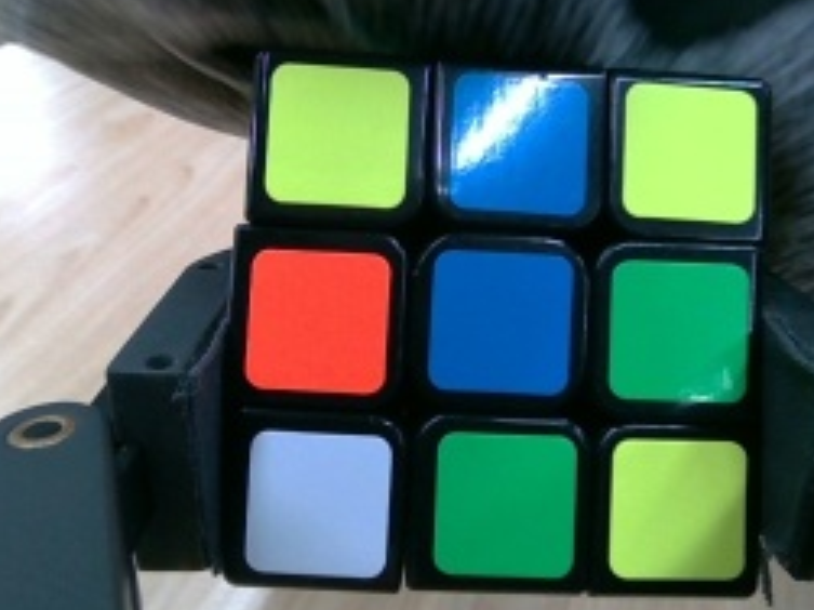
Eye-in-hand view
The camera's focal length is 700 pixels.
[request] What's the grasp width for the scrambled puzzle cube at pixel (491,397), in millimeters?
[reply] Approximately 63 millimeters
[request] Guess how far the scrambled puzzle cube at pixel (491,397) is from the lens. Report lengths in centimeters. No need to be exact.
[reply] Approximately 8 centimeters
